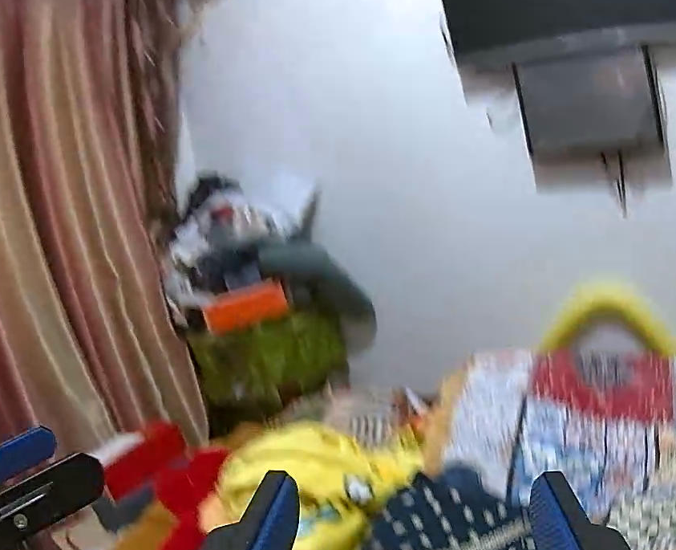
Query: How far from the point at [300, 327] is the point at [57, 95] (cm)? A rough figure will do. Answer in JSON.
Result: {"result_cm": 134}
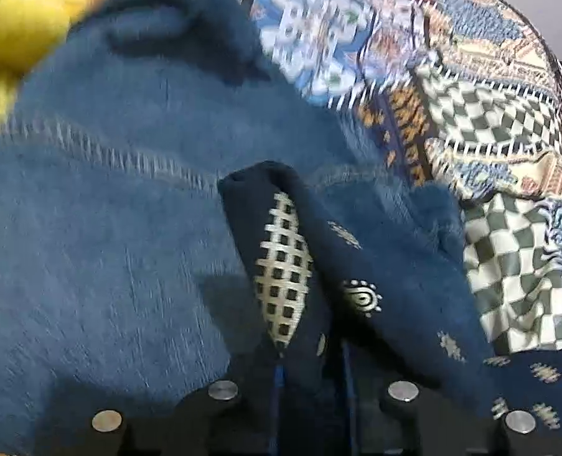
Query: How far from the point at [477, 157] is the point at [133, 106] (cm)? A rough figure will do. Answer in JSON.
Result: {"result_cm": 23}
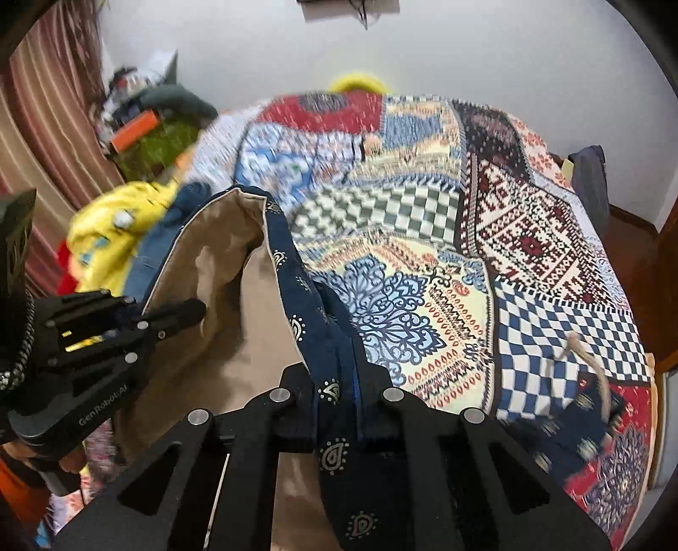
Query: How far from the point at [332, 451] is the point at [528, 156] (cm)? A rough figure will do. Answer in JSON.
Result: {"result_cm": 52}
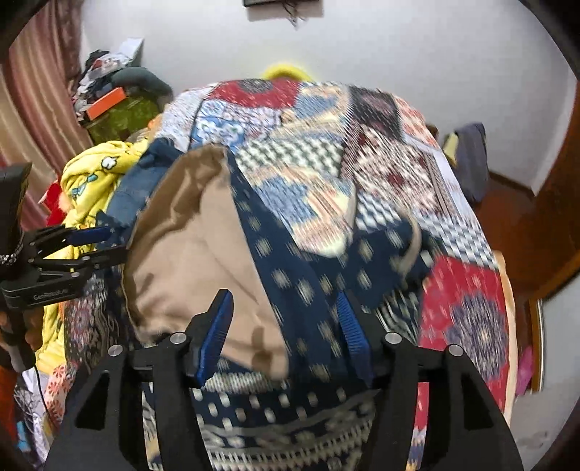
Query: How far from the point at [188, 207] is the point at [421, 364] (cm)? A rough figure will do. Answer in JSON.
Result: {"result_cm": 27}
